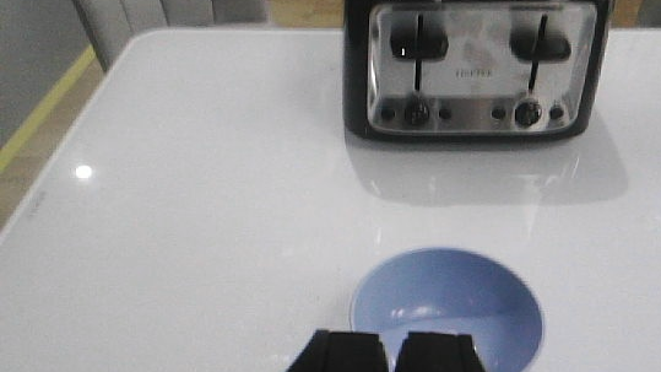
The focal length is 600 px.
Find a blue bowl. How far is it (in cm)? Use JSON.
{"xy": [429, 290], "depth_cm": 47.6}
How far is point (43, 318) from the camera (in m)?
0.48
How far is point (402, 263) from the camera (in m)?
0.46
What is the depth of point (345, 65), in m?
0.60
